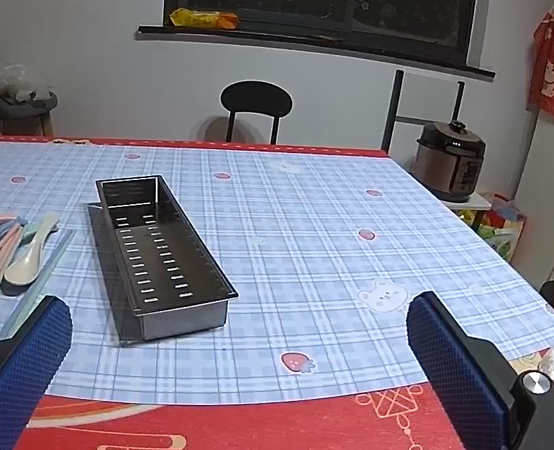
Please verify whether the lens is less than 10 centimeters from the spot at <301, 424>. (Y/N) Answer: N
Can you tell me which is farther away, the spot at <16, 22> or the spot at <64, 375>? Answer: the spot at <16, 22>
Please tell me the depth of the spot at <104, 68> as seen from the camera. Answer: 137.0 centimeters
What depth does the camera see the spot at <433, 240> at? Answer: 60.0 centimeters
